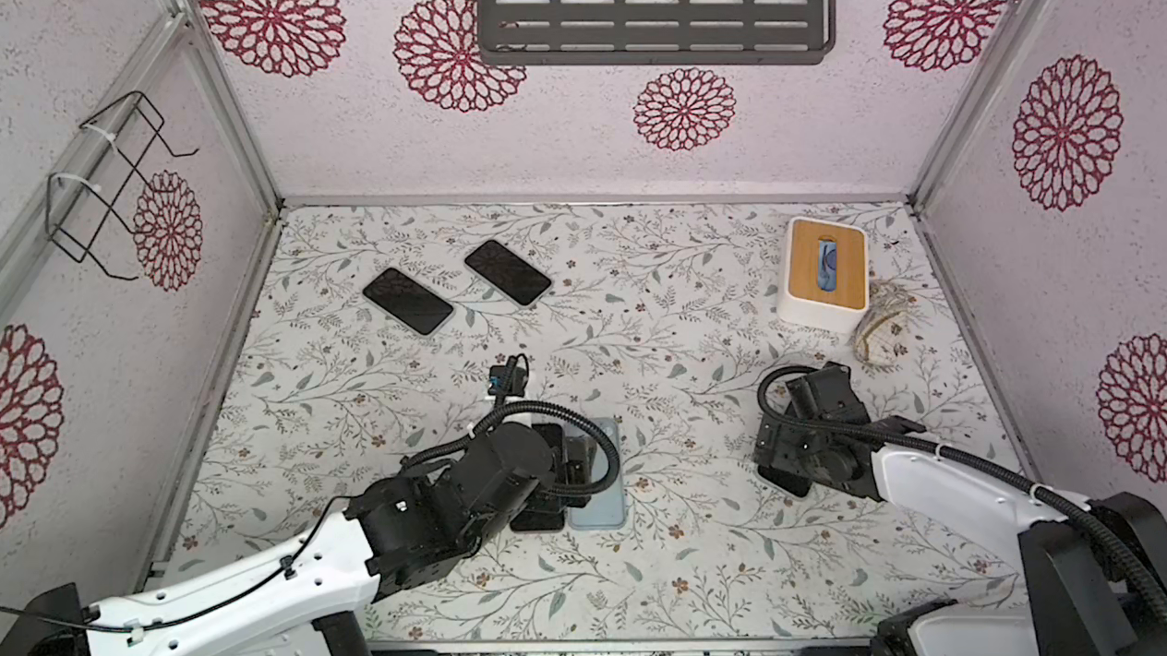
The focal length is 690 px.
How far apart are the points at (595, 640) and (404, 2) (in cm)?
87.6
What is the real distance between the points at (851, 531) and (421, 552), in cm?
59.2
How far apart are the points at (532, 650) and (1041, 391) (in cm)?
79.5
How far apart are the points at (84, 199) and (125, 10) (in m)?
0.277
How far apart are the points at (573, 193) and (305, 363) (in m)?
0.549
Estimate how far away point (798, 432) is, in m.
0.843
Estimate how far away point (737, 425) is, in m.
0.964
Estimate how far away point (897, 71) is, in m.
1.087
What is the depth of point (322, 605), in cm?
51.4
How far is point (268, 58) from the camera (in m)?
1.048
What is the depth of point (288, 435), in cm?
95.4
